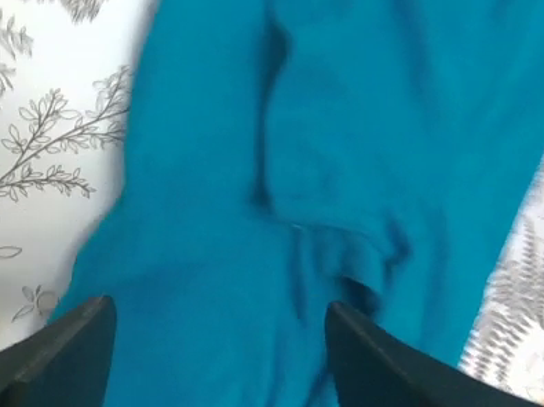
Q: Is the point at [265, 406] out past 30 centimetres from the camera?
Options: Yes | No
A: No
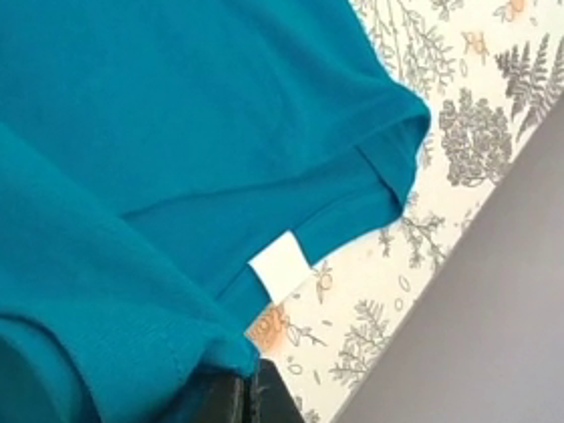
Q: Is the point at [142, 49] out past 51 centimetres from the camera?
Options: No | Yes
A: No
